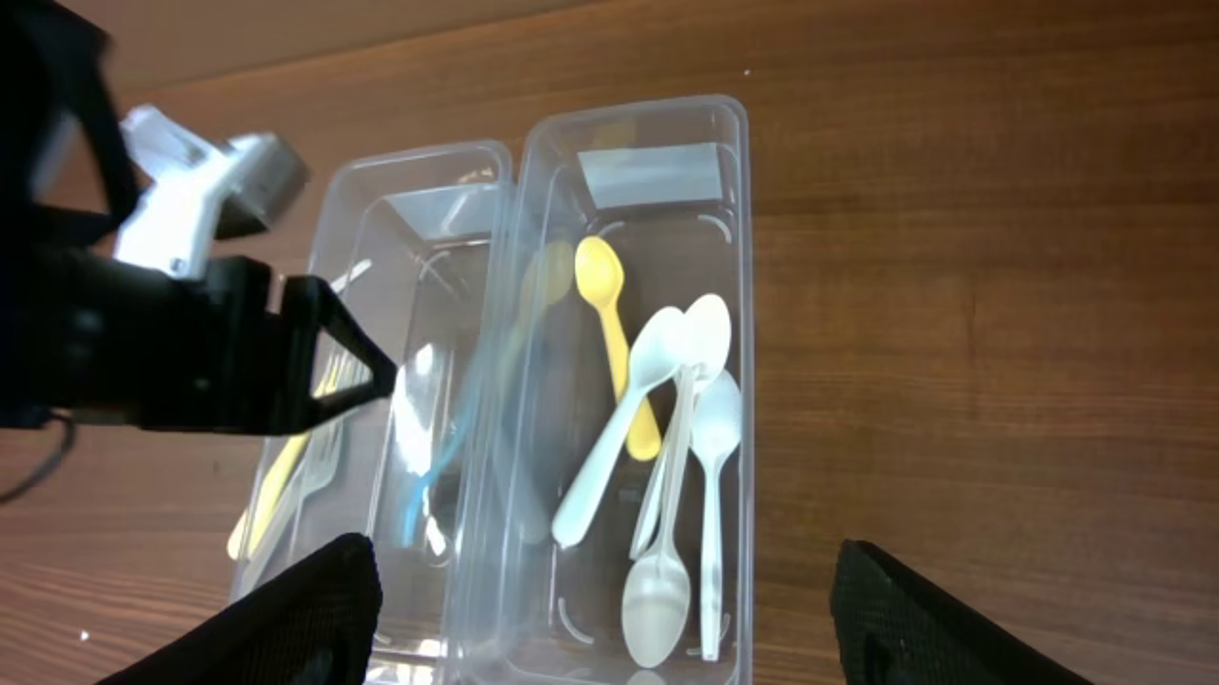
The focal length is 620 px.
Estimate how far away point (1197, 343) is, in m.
0.328
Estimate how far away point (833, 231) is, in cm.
40.7
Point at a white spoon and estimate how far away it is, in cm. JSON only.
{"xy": [661, 343], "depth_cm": 38.5}
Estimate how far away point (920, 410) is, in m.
0.353
